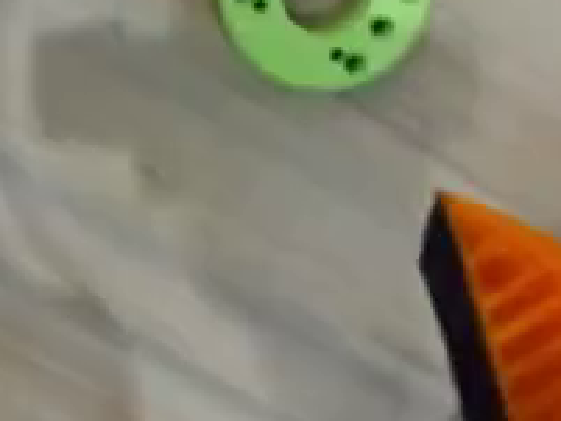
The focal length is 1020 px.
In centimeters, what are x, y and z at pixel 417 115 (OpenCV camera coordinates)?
(6.1, -4.4, 47.4)

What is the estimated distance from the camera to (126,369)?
49.9 cm

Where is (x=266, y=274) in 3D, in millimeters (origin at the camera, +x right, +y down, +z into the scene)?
(-8, 31, 491)

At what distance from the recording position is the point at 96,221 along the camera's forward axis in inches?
18.59

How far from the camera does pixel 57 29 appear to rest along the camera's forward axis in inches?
17.37

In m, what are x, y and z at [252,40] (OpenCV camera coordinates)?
(-0.012, -0.073, 0.433)

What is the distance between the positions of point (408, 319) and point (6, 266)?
195 mm

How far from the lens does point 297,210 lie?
48.2cm

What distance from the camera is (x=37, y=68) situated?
1.462 feet

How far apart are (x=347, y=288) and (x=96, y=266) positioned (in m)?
0.12

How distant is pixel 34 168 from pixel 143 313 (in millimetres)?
89

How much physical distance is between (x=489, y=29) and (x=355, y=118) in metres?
0.07

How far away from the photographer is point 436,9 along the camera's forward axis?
45.9 centimetres

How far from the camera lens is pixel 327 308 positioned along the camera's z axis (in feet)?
1.64

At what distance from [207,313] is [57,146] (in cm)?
11.0

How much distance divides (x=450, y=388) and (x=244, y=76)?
0.623 ft

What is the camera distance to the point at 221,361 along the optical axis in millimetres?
504

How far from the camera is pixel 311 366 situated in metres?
0.51
